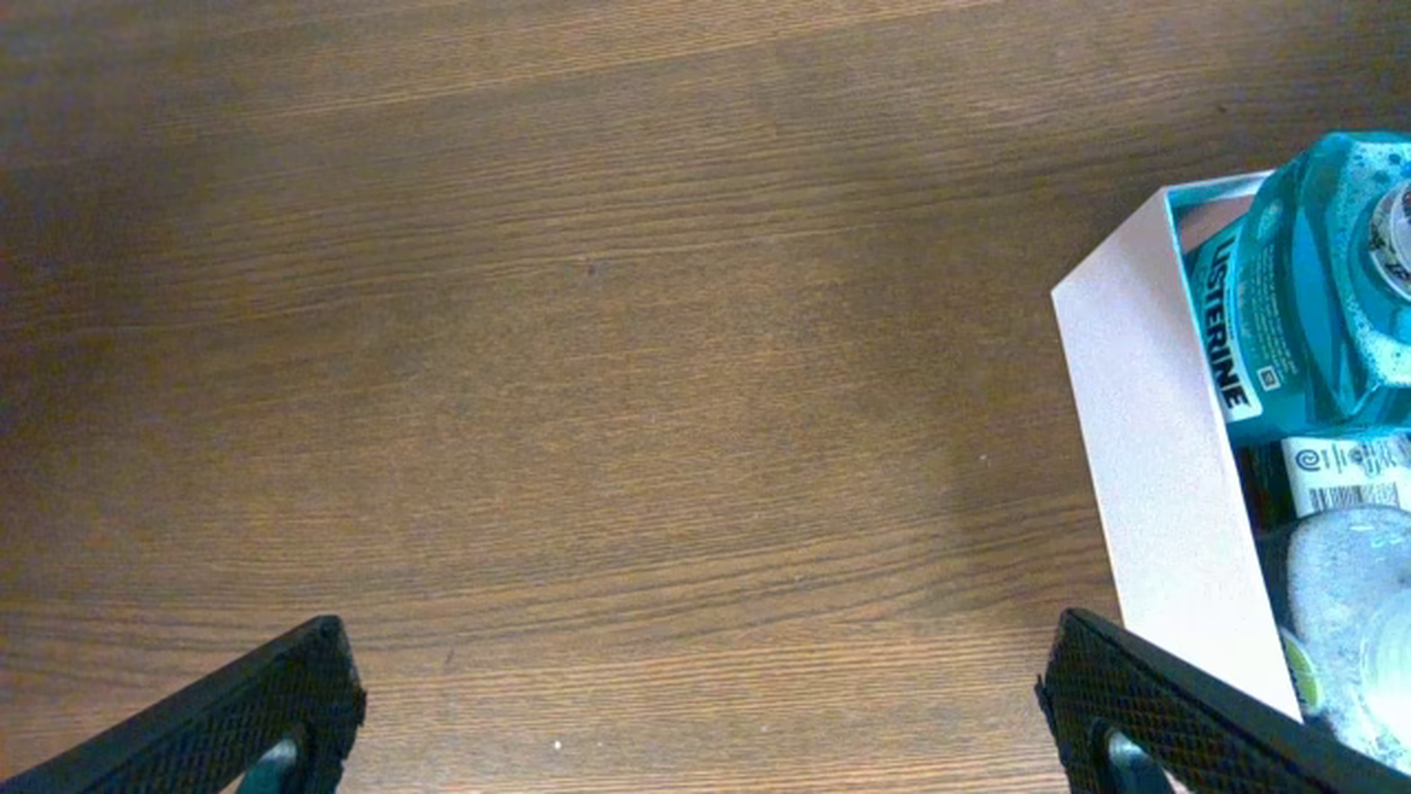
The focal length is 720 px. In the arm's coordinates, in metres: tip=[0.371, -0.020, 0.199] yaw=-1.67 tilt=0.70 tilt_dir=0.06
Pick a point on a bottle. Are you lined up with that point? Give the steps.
Bottle: at (1301, 276)
Going straight down, the gripper lands at: (768, 595)
Error right in the image: about 0.141 m
Error up in the image: about 0.084 m
Image right, in the arm's axes = (cos(yaw), sin(yaw)) = (cos(-1.67), sin(-1.67)) = (-0.099, -0.995)
Image up, in the arm's axes = (-sin(yaw), cos(yaw)) = (0.995, -0.099)
Move = error right * image right + error up * image up = 0.141 * (-0.099, -0.995) + 0.084 * (0.995, -0.099) = (0.070, -0.149) m
Goal = tip + move = (0.371, -0.020) + (0.070, -0.149) = (0.441, -0.169) m
Length of the move = sqrt(0.070^2 + (-0.149)^2) = 0.165 m
Lined up (within 0.02 m)? 0.165 >= 0.02, so no
